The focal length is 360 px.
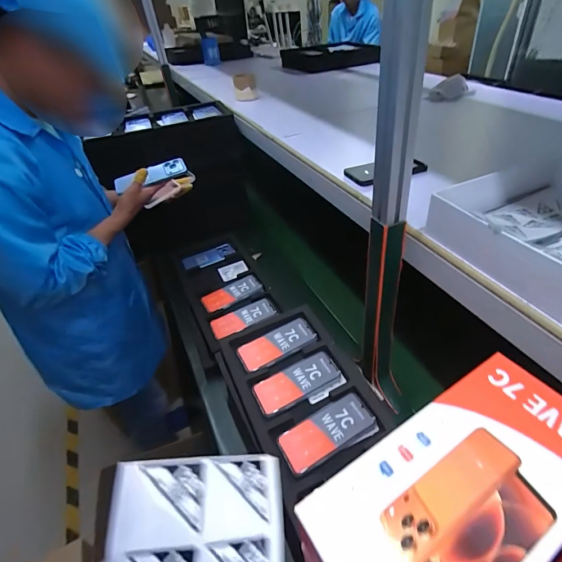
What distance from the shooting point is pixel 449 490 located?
191 millimetres

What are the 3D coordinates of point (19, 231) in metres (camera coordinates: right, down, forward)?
(-0.458, -0.089, 0.692)

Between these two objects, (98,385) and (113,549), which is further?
(98,385)

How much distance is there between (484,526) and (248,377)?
1.934 feet

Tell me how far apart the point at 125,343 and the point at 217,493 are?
0.865m

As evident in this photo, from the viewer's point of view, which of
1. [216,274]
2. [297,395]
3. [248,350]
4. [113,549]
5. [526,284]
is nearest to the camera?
[113,549]

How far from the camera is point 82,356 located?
96.8 cm

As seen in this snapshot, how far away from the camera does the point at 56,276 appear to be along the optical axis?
29.51 inches

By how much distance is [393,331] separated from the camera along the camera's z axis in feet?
2.424

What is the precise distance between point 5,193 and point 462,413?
782 millimetres

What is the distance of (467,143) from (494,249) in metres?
0.754

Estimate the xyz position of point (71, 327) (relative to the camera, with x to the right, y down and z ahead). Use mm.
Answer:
(-487, 108, 911)

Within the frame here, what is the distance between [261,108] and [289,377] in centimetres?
104.9

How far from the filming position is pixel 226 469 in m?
0.207

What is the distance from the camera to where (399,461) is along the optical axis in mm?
208

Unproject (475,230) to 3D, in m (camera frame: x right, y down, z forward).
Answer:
(0.259, -0.067, 0.448)

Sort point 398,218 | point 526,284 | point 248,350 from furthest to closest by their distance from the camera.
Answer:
point 248,350 > point 398,218 > point 526,284

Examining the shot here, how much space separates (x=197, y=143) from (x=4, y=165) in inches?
24.89

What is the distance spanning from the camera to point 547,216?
0.529 meters

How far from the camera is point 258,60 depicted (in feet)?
7.277

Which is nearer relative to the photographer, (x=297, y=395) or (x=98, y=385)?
(x=297, y=395)

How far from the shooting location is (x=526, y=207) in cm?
55.4

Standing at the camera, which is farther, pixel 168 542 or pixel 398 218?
pixel 398 218
